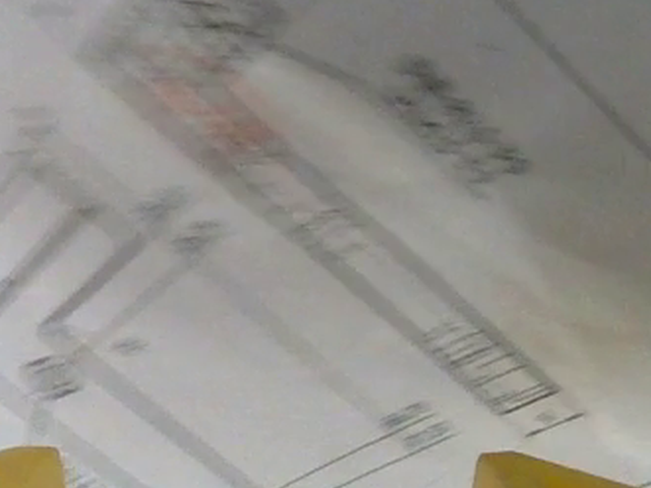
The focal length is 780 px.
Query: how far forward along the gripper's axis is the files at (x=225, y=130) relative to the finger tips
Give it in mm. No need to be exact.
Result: 21 millimeters
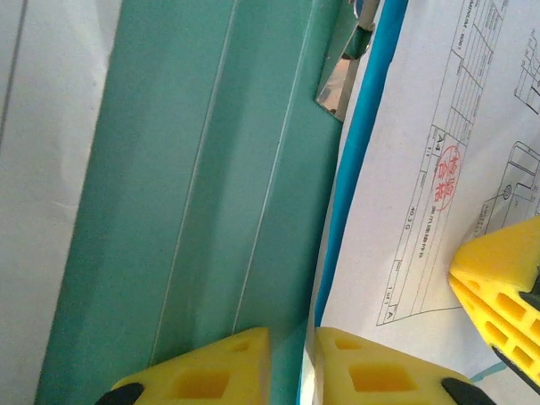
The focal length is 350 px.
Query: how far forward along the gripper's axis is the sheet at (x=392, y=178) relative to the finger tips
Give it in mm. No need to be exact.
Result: 36 millimeters
